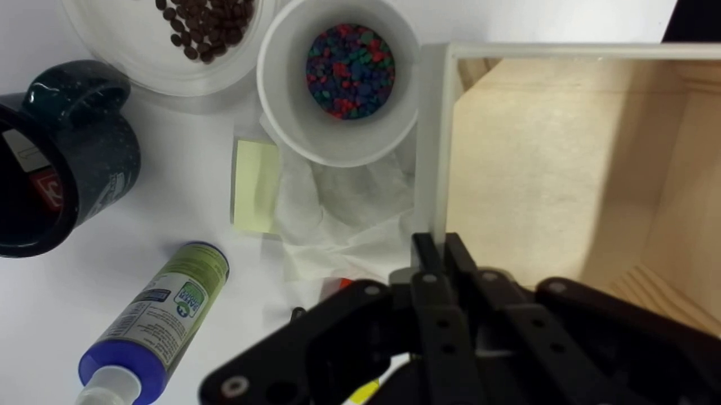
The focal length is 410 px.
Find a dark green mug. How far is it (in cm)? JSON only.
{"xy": [110, 157], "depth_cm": 28.7}
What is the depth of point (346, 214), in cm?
31.0
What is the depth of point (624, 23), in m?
0.299
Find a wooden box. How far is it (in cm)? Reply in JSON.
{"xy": [524, 180], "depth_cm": 21.6}
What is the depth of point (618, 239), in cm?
23.0
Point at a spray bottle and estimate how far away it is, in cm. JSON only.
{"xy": [161, 318], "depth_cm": 26.2}
